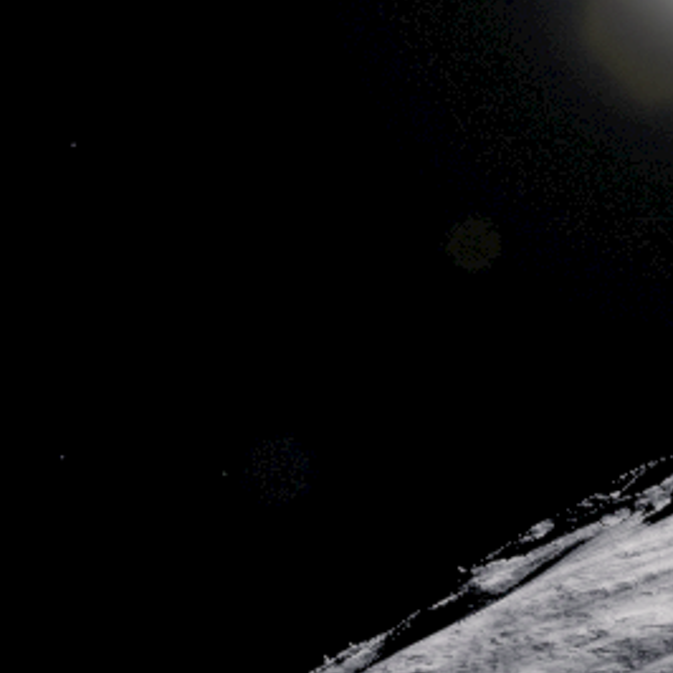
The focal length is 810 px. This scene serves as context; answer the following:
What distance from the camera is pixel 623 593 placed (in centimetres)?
2559

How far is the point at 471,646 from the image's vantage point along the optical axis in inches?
1139

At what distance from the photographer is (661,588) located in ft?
77.8

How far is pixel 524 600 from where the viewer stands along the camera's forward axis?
3601 cm
